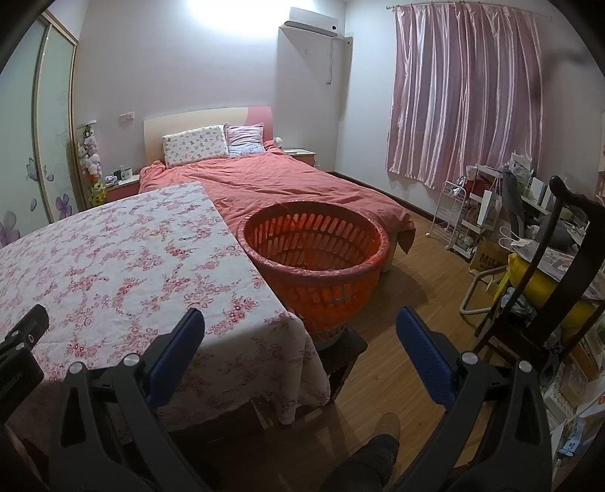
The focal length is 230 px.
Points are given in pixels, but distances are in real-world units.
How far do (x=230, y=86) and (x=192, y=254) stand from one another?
2.610m

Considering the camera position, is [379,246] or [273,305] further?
[379,246]

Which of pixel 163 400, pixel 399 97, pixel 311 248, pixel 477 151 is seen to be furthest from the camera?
pixel 399 97

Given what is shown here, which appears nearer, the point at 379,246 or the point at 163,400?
the point at 163,400

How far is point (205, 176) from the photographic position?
163.1cm

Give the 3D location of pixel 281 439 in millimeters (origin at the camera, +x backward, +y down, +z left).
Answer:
(-634, 702, 73)

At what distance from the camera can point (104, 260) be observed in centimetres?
28.7

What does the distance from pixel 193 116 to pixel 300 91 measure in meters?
1.405

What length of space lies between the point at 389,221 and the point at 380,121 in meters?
2.009

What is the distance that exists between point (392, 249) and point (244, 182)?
1.067 m

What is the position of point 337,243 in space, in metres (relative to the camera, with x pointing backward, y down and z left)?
(-0.552, -0.010, -0.087)

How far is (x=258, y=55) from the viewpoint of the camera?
2020 millimetres

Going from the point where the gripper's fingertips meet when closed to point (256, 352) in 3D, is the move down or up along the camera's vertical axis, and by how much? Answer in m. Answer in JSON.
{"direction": "down", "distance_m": 0.076}

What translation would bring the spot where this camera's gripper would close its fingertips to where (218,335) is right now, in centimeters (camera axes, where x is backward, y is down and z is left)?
(-7.8, 5.0, 8.2)

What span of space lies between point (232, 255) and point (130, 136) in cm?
250.6

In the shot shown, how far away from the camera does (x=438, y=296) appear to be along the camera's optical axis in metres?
1.290

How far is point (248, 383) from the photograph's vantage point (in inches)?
9.59

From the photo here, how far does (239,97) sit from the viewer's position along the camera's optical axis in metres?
2.201

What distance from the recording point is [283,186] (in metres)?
1.416

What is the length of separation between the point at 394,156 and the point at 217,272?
8.880 ft

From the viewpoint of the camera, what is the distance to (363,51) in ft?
7.331

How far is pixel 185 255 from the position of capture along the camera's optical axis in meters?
0.318

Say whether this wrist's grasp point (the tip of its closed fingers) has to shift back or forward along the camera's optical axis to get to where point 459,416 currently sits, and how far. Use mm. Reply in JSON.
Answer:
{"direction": "back", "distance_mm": 89}

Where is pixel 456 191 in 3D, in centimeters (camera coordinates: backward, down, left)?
(-158.6, -46.4, -129.9)

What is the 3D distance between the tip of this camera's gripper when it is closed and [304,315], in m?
0.243

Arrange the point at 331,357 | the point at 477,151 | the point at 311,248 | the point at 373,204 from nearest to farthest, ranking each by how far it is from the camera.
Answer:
the point at 331,357, the point at 311,248, the point at 373,204, the point at 477,151

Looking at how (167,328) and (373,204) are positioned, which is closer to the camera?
(167,328)
